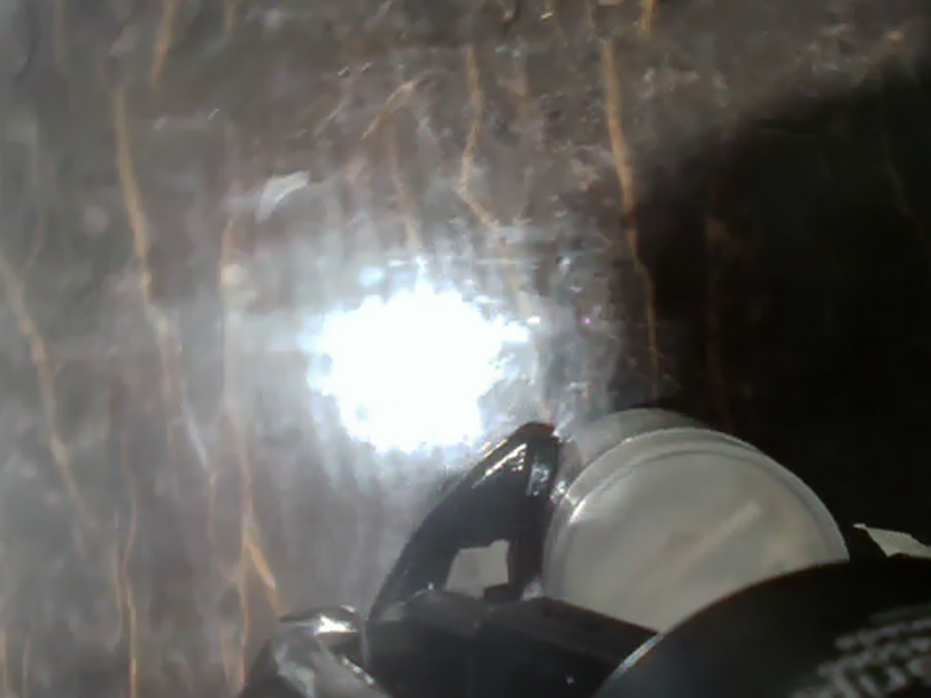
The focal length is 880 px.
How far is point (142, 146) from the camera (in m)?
0.264
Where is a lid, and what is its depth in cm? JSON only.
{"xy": [687, 520], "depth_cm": 19.8}
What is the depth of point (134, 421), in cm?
26.6
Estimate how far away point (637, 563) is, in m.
0.200
